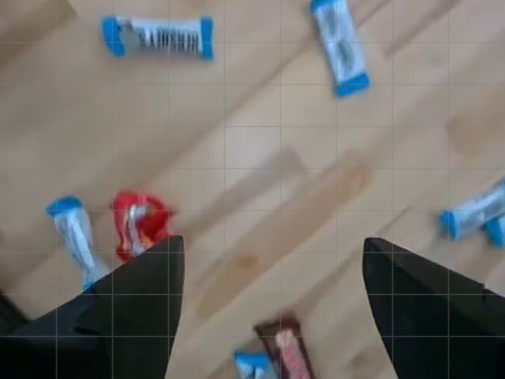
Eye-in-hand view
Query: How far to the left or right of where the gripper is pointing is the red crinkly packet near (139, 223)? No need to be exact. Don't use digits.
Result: Left: ten centimetres
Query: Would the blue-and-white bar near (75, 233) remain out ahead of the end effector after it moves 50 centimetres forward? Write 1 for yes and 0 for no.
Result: 0
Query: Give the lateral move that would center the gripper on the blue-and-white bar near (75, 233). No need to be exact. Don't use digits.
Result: Left: fifteen centimetres
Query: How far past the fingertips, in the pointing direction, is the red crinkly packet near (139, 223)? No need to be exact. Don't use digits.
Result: Twenty-two centimetres
